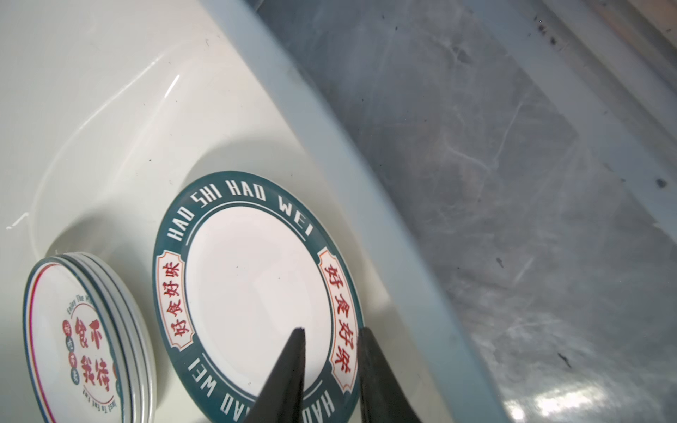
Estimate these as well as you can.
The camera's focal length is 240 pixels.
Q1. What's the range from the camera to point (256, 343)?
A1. 6.9 inches

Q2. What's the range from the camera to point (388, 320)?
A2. 5.4 inches

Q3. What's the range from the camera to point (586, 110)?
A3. 4.1 inches

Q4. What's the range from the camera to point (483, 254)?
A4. 4.7 inches

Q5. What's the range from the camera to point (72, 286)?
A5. 9.4 inches

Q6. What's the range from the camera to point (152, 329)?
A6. 9.0 inches

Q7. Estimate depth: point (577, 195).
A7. 4.1 inches

